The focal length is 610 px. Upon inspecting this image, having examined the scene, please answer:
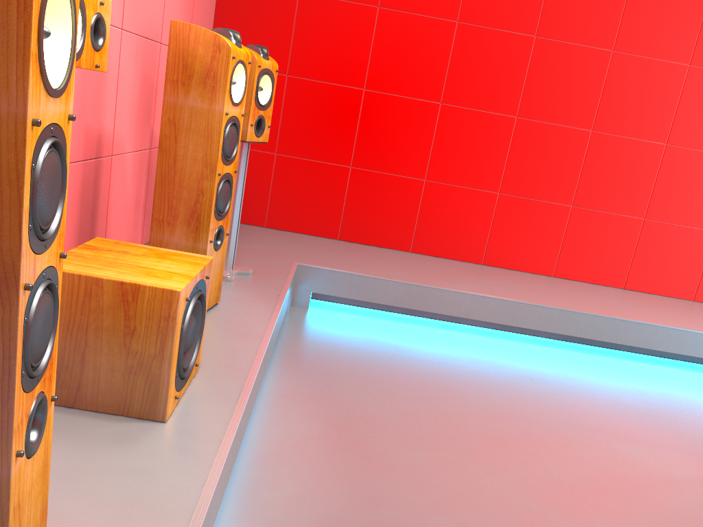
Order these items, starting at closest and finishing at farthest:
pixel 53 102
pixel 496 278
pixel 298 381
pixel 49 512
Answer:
pixel 53 102 < pixel 49 512 < pixel 298 381 < pixel 496 278

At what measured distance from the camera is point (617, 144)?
3.97m

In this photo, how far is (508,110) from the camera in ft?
12.9

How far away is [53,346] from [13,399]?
0.18 m

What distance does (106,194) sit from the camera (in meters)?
2.53

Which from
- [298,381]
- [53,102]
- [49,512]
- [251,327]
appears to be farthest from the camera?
[298,381]

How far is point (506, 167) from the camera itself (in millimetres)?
4008

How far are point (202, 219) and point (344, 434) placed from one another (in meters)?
0.93

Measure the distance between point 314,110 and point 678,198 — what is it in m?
2.48

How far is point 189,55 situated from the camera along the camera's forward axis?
2.10 meters

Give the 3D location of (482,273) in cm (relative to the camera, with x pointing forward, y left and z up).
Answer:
(391, -84, -6)

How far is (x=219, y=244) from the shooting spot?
7.70ft

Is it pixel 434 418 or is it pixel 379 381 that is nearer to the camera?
pixel 434 418

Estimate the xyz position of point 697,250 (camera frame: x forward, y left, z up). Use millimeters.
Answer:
(4138, -2354, 91)

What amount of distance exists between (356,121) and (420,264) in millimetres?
1016

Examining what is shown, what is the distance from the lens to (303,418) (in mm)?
2214

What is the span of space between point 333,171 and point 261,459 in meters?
2.44

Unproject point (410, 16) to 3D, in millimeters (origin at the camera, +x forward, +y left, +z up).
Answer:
(3786, -365, 1535)

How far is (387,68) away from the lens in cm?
386

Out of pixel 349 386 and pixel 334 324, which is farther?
pixel 334 324

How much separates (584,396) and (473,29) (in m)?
2.31

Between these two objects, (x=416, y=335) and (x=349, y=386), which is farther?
(x=416, y=335)

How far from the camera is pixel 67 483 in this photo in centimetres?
127
